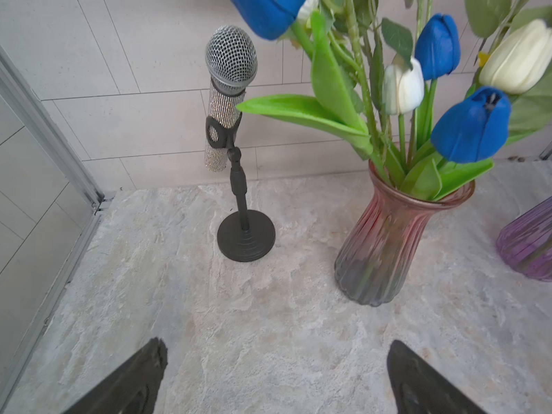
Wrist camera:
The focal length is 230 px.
In this picture, how far from the camera is the spot at (363, 78)?
=> 7.6 inches
How distant is the spot at (373, 140) from the microphone near (232, 94)?
=> 6.0 inches
how far away is the microphone near (232, 94) from the camera in this shot
=> 9.8 inches
Is the spot at (468, 342) less than 30 inches away from where the picture was taken? Return a boolean.
=> true
Which is farther from the spot the photo was taken from, the spot at (227, 295) or the spot at (373, 140)?
=> the spot at (227, 295)
Let me know the depth of the spot at (420, 284).
=> 15.0 inches
Please tell me the depth of the spot at (340, 236) as seen from the camera.
=> 17.7 inches
Please determine how far apart the spot at (227, 295) and the spot at (340, 236) are.
=> 9.1 inches
